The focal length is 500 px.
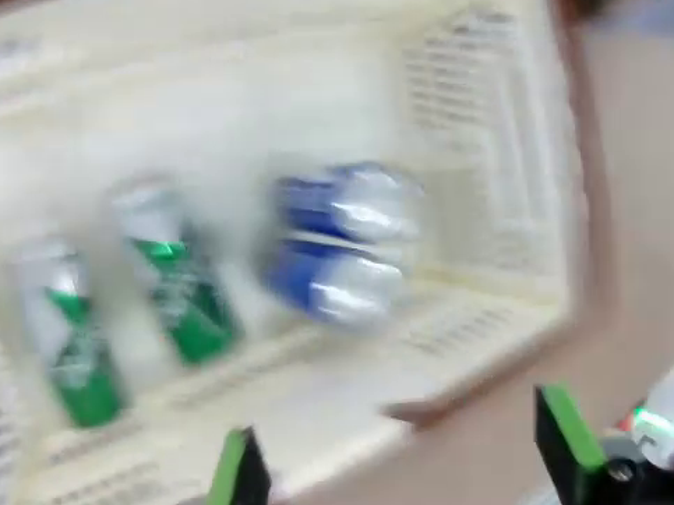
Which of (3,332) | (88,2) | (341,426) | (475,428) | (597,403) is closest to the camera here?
(88,2)

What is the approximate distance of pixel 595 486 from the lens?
0.291 feet

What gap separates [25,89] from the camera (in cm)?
27.2

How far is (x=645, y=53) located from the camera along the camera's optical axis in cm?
63.7

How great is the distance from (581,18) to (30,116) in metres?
0.63

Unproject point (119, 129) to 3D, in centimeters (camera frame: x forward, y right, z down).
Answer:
(34.6, -16.3, -9.1)

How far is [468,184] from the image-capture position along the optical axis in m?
0.37

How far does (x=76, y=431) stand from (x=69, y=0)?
0.30 metres

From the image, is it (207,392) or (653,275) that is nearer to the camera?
(207,392)

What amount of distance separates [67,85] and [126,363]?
0.21 m

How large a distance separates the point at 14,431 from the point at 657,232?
0.86 meters

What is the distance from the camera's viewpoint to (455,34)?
1.063 ft

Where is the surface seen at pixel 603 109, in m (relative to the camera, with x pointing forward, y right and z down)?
(0.598, 0.356, -0.198)

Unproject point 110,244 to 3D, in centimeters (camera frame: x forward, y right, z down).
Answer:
(35.3, -17.0, -0.7)

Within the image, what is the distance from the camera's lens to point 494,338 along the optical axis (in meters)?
0.31

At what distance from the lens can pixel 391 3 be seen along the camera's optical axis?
1.161ft

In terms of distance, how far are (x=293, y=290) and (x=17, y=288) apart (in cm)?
20.9

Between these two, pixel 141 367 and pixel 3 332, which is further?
pixel 141 367

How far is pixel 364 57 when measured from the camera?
1.384ft

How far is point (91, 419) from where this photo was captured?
1.061 ft

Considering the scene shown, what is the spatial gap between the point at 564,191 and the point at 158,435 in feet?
1.01

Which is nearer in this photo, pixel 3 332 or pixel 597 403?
pixel 3 332

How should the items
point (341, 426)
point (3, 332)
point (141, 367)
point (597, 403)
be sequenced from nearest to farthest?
point (341, 426) → point (3, 332) → point (141, 367) → point (597, 403)
